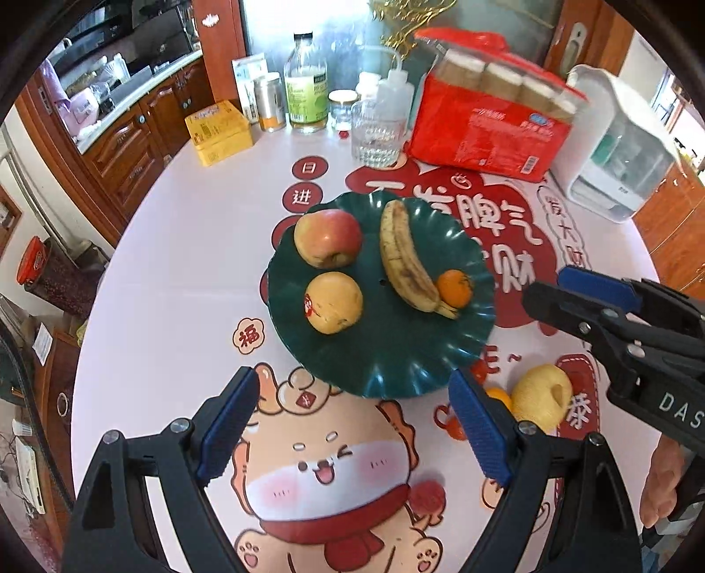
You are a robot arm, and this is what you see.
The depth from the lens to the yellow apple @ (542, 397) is 188 mm.
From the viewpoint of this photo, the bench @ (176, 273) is 292 mm away.
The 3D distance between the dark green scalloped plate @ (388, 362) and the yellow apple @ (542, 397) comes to 153 mm.
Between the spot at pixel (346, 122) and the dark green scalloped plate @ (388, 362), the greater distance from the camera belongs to the spot at pixel (346, 122).
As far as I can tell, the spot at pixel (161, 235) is 319 mm from the camera.
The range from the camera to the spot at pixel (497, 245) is 327 mm.
